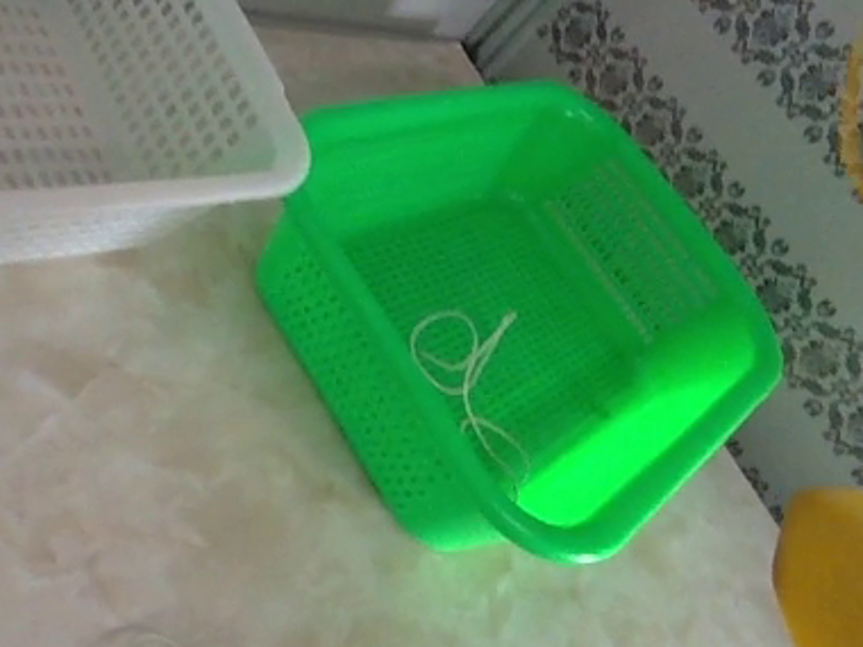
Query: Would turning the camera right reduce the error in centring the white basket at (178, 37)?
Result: no
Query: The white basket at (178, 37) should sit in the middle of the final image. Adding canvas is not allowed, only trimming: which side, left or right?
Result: right
